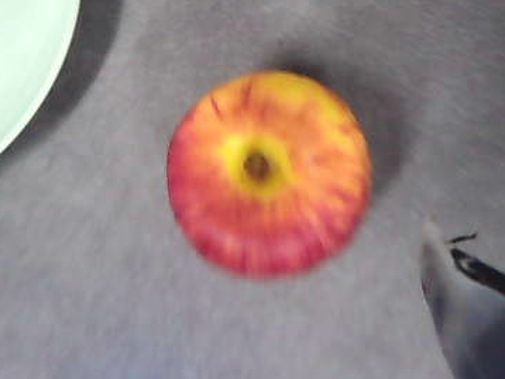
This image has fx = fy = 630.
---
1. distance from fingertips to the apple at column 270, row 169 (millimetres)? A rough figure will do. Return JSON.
{"answer_mm": 75}
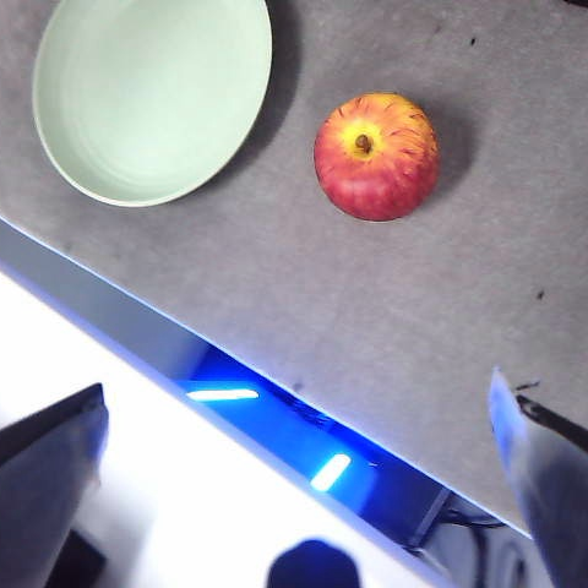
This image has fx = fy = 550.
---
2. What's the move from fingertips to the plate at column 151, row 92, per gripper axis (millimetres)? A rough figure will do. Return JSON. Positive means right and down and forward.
{"right_mm": -115, "down_mm": -62, "forward_mm": 331}
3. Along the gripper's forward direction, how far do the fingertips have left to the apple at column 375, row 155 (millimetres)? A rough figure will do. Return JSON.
{"answer_mm": 196}
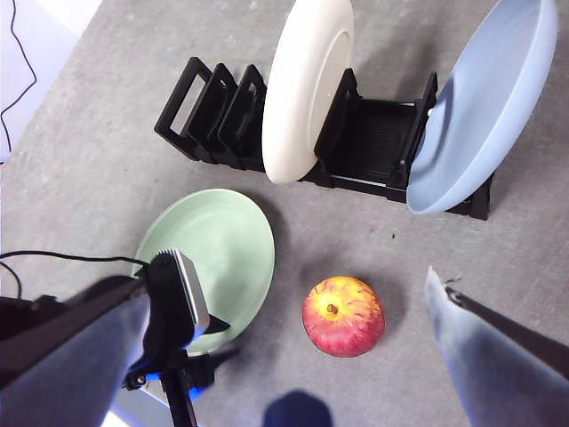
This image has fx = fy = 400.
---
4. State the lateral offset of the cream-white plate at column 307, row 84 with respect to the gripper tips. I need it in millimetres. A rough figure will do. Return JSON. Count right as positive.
{"right_mm": 13}
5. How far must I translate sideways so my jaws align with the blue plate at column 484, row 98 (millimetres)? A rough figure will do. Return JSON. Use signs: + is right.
{"right_mm": 175}
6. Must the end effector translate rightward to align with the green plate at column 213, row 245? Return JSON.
{"answer": false}
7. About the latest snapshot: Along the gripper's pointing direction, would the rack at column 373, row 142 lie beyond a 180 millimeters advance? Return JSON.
{"answer": true}
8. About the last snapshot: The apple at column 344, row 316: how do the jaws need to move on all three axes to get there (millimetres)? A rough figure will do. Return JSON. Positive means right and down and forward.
{"right_mm": 46, "down_mm": 137, "forward_mm": 175}
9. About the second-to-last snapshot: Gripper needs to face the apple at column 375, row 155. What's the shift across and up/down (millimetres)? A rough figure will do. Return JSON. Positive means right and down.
{"right_mm": 39, "down_mm": -33}
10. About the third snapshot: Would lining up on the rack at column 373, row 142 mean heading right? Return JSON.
{"answer": true}
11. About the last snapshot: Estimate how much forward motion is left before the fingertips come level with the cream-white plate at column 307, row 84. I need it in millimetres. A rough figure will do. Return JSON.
{"answer_mm": 225}
